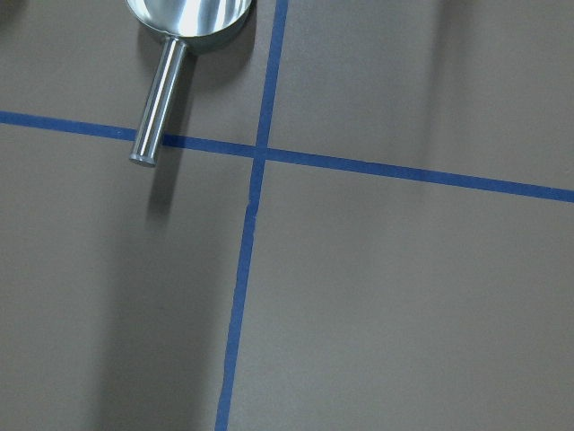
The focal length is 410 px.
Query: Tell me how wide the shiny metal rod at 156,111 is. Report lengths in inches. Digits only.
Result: 0.6
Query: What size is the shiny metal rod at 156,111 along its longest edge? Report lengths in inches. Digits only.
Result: 3.9
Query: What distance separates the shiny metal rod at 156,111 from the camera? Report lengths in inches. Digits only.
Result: 11.6
